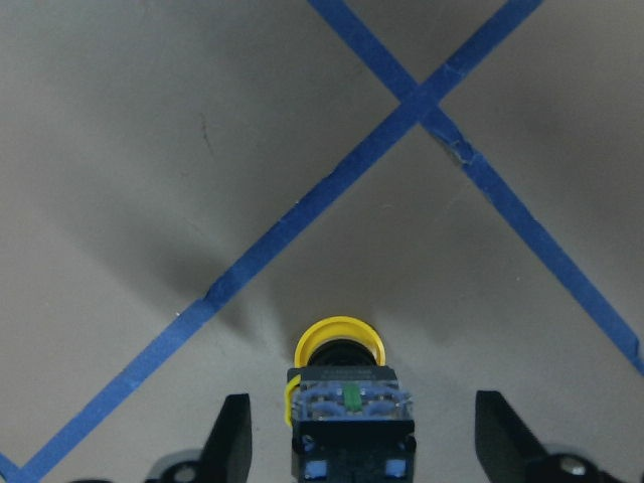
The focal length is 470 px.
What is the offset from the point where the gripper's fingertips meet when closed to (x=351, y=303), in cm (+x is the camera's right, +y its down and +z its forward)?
(-0.1, -3.1, 4.1)

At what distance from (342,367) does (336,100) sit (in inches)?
4.07

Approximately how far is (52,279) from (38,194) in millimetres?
35

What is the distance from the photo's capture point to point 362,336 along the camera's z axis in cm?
20.0

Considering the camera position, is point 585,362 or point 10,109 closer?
point 10,109

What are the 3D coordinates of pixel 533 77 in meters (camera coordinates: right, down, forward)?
(0.084, -0.066, 0.188)

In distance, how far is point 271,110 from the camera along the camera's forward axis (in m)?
0.186

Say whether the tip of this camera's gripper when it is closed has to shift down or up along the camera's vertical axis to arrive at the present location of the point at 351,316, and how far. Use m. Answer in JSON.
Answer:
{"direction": "up", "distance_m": 0.025}

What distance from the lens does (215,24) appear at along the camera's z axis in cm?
17.9

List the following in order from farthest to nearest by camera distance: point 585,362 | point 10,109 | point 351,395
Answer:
point 585,362 → point 10,109 → point 351,395

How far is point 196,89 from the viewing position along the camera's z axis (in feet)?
0.601

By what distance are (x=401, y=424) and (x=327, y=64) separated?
0.134 m

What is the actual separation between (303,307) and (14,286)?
0.121 metres

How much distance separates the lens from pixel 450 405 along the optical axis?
21.3cm

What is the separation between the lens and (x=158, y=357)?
0.663 ft

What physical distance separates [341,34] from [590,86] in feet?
0.340

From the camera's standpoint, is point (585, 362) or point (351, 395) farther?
point (585, 362)

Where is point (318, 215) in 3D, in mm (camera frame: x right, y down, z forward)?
(-3, -10, 194)

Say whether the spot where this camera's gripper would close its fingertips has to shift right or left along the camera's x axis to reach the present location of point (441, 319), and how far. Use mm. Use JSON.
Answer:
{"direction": "right", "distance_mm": 39}

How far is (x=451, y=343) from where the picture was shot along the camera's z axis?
0.207m

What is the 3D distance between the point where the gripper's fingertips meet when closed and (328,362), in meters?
0.027

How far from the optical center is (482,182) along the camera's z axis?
19.5cm

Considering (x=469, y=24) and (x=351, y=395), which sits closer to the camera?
(x=351, y=395)

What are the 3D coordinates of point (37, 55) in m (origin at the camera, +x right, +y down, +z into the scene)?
(-0.111, -0.071, 0.178)

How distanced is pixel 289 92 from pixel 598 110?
127 millimetres

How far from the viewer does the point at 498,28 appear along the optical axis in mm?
184

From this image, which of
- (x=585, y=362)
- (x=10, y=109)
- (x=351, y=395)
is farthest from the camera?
(x=585, y=362)
